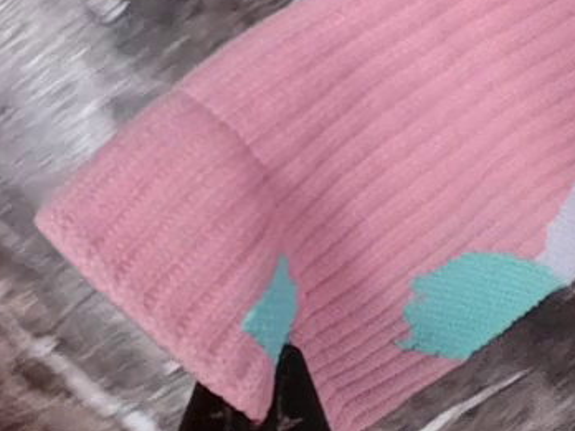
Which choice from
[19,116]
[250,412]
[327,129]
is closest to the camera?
[250,412]

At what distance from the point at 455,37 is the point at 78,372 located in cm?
13.2

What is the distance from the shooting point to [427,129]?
0.344ft

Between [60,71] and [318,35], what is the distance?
6.9 centimetres

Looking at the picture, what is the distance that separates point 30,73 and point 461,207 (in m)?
0.11

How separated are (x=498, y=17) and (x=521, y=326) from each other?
8.5 cm

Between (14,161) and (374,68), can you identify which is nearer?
(374,68)

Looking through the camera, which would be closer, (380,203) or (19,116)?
(380,203)

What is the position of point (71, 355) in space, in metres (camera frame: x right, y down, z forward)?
(-0.061, 0.041, 0.150)

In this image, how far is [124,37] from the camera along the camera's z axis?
0.412ft

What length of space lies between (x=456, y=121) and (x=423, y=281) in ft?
0.10

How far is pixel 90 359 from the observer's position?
0.15m

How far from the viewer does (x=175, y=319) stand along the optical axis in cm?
7.3

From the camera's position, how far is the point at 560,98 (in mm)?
110

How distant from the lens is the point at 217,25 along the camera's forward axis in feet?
0.41

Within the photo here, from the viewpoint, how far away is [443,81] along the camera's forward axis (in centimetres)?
10.4

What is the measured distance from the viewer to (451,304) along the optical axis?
0.373ft

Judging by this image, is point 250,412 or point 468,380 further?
point 468,380

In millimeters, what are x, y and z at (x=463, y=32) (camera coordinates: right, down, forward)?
(35, -35, 103)

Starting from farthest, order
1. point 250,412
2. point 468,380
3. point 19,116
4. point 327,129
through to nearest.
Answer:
point 468,380 → point 19,116 → point 327,129 → point 250,412

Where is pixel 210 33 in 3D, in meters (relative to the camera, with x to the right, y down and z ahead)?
(-0.018, -0.042, 0.125)

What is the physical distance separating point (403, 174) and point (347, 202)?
13mm

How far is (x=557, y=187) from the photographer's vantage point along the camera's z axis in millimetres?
114
